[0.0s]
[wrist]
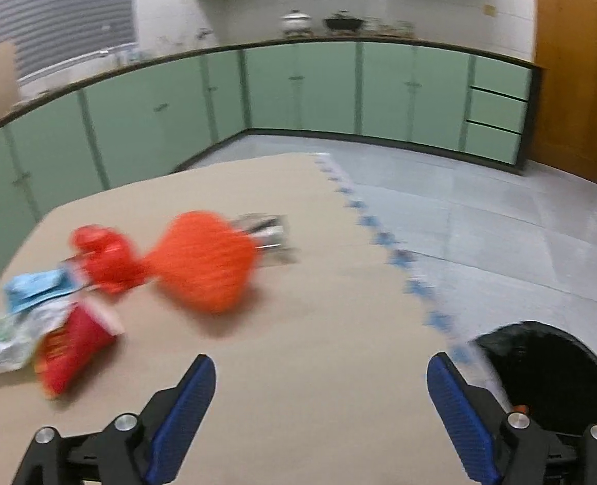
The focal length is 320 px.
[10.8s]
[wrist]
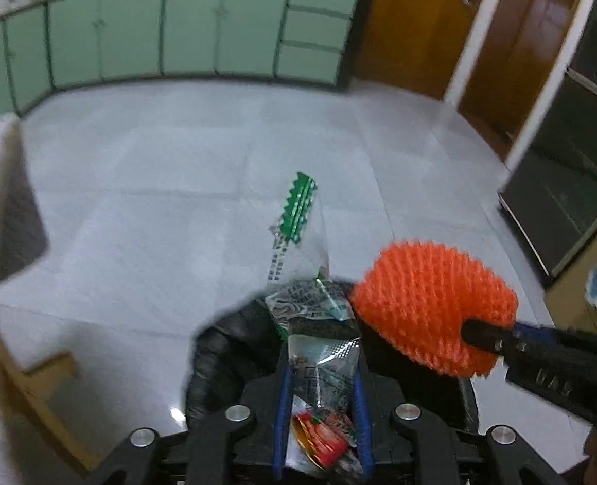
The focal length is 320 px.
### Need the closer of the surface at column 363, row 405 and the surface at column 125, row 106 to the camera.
the surface at column 363, row 405

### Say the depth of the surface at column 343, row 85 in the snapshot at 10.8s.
~5.8ft

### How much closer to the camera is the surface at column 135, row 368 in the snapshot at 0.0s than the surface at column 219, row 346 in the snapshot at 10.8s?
0.4ft

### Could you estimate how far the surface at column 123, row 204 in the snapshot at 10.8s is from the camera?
~2.9ft

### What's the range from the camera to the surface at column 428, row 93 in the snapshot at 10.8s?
~7.3ft

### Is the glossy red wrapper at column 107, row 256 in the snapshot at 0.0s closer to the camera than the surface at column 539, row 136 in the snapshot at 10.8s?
yes

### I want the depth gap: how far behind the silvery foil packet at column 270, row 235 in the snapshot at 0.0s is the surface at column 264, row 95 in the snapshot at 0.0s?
~6.4ft

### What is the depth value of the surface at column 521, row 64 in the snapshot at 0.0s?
~4.3ft

